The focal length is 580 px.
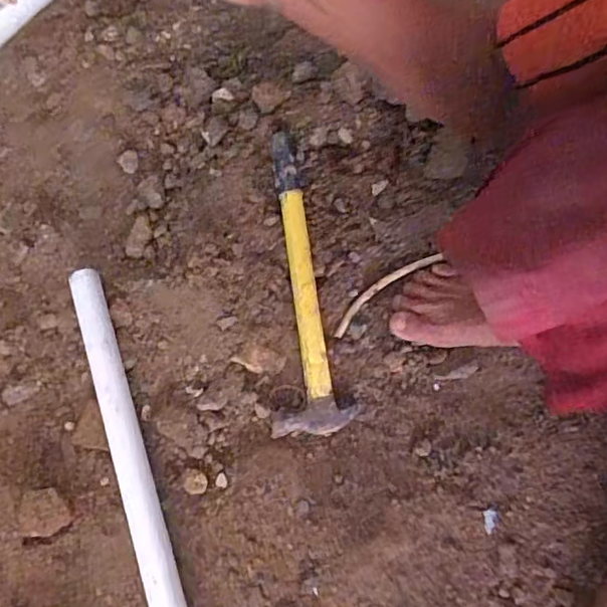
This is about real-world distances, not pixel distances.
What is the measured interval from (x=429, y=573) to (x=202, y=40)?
2.260 feet

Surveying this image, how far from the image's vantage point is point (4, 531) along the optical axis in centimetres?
57.3

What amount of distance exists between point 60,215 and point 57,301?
113 mm

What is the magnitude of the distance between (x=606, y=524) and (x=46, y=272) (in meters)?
0.658

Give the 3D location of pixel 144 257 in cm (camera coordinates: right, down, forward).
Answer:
(-18.3, -5.2, 66.7)

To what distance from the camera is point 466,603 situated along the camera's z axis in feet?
1.825

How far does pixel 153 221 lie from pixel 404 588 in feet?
1.578

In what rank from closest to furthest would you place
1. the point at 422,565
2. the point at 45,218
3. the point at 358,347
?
the point at 422,565 → the point at 358,347 → the point at 45,218

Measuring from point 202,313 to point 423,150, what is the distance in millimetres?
331

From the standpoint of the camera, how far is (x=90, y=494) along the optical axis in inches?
23.03

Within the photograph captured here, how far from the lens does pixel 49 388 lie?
24.84 inches

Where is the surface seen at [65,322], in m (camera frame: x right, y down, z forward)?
(-0.269, 0.021, 0.658)

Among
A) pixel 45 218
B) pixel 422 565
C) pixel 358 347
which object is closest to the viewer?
pixel 422 565

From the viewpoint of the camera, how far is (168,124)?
73.9 cm

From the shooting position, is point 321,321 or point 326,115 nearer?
point 321,321

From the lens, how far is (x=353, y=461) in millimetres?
602

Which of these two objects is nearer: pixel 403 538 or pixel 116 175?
pixel 403 538

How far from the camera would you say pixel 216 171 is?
2.215 ft

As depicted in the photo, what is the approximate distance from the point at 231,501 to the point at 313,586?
0.372 ft

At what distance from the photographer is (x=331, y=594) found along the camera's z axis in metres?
0.566

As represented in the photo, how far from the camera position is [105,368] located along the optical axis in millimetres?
600

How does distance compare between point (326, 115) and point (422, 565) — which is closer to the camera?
point (422, 565)

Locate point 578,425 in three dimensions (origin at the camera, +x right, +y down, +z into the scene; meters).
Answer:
(0.286, 0.127, 0.606)
